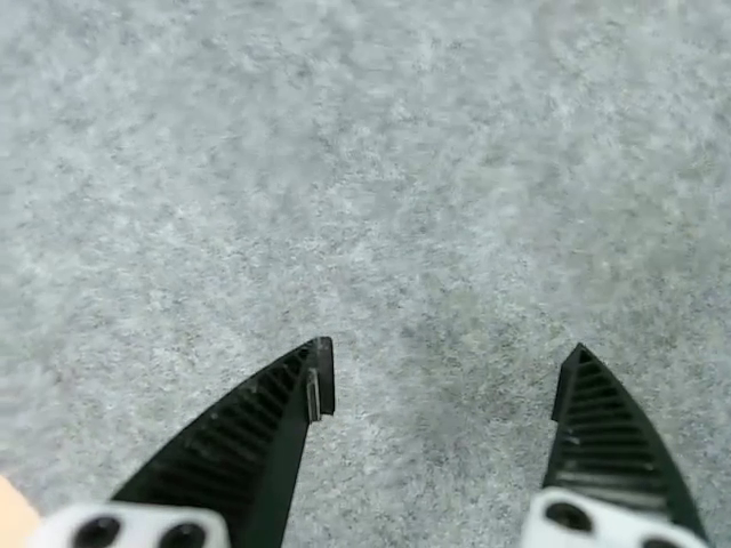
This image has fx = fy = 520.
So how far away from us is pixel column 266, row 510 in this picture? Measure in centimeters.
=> 8.6 cm
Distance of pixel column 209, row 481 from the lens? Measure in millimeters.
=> 85 mm
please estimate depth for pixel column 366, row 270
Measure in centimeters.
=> 17.7 cm
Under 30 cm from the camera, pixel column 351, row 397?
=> yes
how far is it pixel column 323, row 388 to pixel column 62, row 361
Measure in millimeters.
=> 115 mm
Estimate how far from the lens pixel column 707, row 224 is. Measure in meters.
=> 0.171 m
